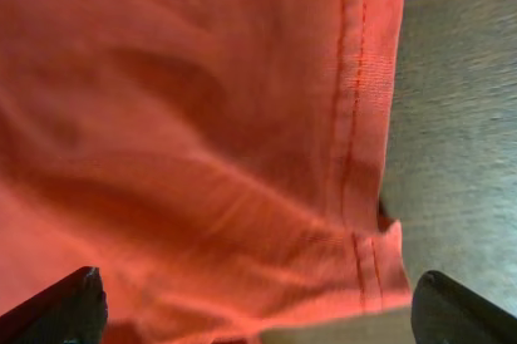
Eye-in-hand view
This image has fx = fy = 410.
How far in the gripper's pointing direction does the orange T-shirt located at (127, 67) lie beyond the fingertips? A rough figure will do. Around 5cm to go.
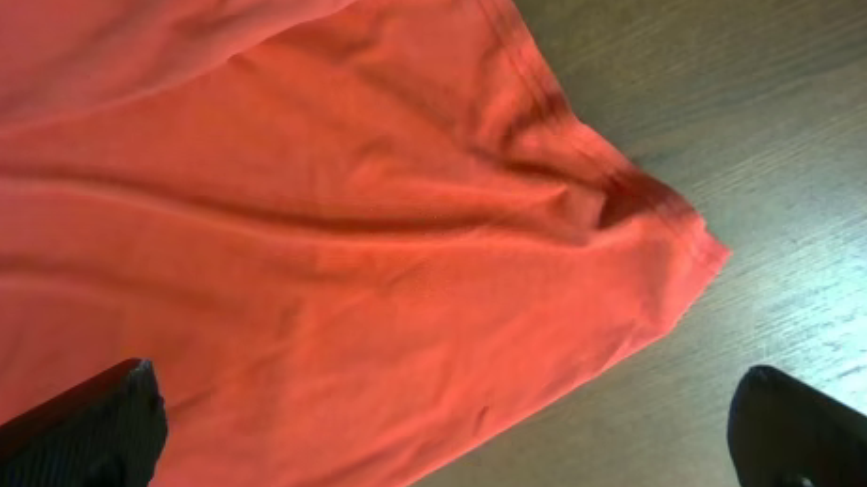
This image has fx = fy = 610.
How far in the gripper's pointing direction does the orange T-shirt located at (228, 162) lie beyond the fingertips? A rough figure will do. Around 25cm to go.
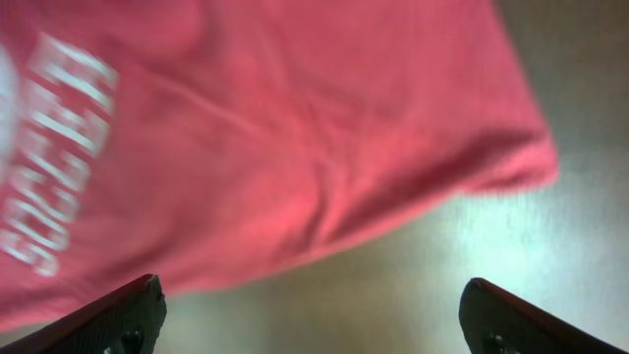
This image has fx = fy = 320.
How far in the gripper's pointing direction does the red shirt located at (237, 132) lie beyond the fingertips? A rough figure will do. Around 18cm to go.
